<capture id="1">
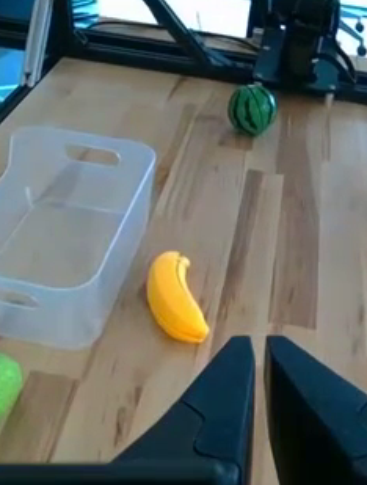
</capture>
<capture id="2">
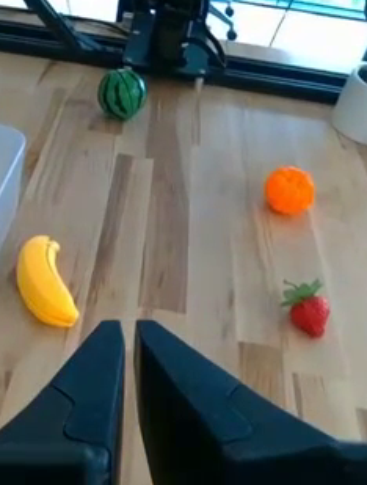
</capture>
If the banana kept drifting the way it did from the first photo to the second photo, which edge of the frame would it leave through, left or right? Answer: left
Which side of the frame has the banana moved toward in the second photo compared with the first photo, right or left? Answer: left
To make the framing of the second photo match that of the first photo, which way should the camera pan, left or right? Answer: left
